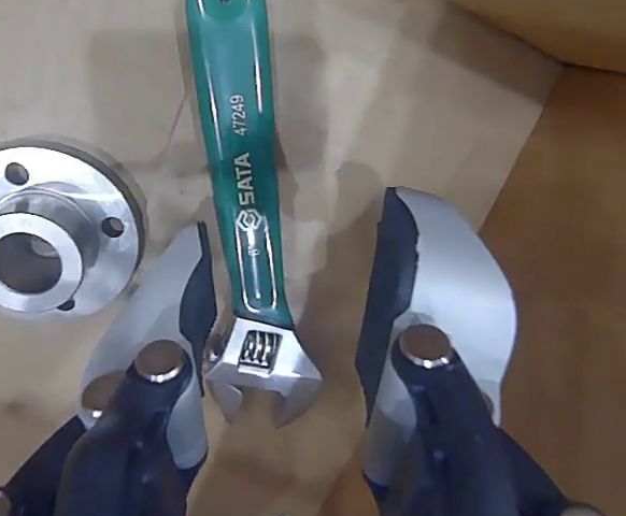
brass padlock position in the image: no brass padlock in view
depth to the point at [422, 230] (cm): 10.7
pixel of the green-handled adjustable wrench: [239, 160]
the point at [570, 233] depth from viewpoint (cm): 15.0
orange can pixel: not in the image
